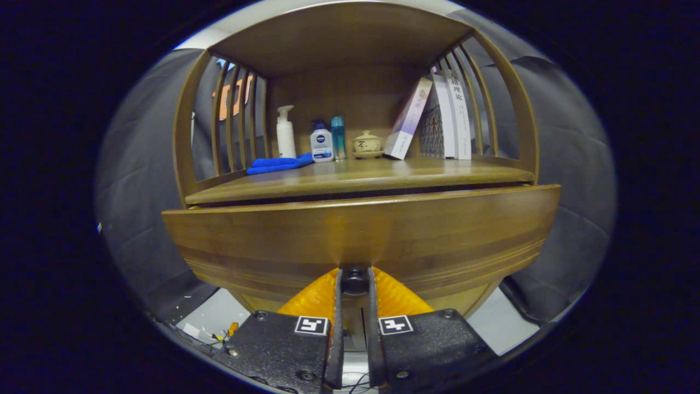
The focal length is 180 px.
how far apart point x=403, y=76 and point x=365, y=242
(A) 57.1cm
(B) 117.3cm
A
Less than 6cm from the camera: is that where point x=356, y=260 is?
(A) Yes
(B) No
B
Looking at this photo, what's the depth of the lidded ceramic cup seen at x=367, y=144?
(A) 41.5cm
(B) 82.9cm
A
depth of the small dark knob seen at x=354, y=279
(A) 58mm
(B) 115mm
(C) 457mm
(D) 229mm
B
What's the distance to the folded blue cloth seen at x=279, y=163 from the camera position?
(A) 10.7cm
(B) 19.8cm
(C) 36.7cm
C
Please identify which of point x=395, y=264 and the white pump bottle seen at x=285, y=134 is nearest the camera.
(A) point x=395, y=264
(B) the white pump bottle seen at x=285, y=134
A
